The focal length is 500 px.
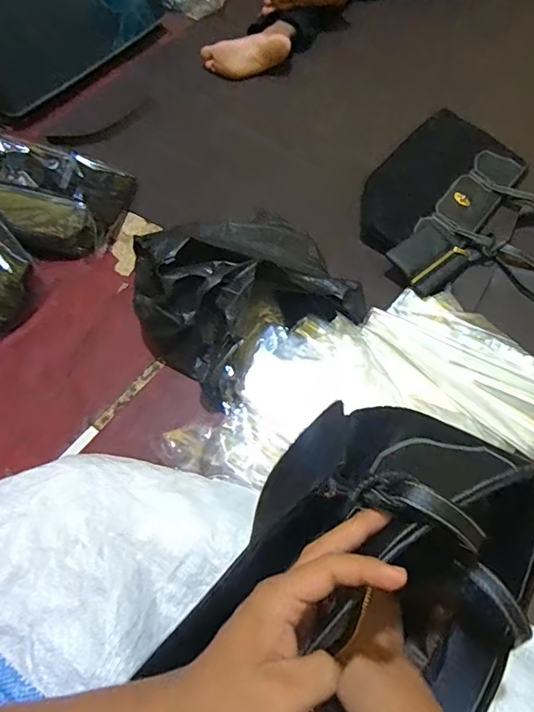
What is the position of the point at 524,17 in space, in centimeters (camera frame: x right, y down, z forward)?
(76.8, -101.4, 140.1)

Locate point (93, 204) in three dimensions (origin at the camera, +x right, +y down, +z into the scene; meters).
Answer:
(-0.340, -0.299, 1.005)

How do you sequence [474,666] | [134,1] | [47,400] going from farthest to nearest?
[134,1] → [47,400] → [474,666]

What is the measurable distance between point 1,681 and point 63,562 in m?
0.097

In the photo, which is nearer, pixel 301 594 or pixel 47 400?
pixel 301 594

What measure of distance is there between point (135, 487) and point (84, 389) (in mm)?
480

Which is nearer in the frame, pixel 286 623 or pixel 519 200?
pixel 286 623

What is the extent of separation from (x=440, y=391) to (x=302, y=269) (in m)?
0.314

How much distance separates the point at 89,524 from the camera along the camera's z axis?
514 millimetres

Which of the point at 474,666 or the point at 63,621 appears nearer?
the point at 474,666

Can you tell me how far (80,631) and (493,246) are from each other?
2.807ft

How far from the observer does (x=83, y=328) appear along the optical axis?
92.4cm

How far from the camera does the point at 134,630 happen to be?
18.70 inches

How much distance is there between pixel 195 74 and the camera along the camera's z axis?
54.99 inches

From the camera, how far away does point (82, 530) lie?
51.0cm

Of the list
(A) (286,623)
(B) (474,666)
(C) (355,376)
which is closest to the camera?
(A) (286,623)

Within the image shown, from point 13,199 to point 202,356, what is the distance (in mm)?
509

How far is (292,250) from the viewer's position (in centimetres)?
86.1

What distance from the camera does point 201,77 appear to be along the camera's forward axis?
140.1cm

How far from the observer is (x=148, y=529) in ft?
1.724

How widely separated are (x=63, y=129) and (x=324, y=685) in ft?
4.636

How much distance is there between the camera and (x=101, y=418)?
0.831 m

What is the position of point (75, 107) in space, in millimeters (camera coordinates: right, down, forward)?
(-503, -658, 1339)
